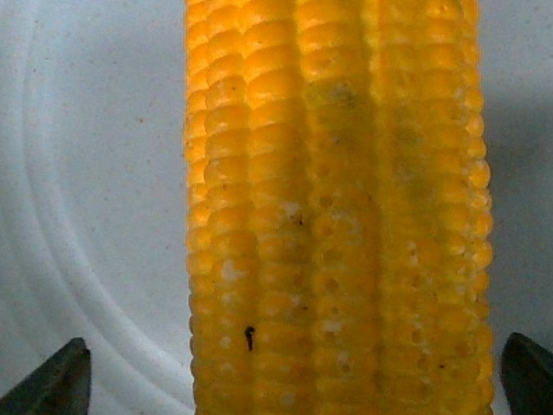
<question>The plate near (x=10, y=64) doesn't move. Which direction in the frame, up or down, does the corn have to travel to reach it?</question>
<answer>up</answer>
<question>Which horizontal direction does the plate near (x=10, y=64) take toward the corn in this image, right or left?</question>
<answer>right</answer>
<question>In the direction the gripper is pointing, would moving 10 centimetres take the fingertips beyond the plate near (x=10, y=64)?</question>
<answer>Yes</answer>
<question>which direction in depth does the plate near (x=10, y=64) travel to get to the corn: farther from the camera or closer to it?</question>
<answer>closer</answer>
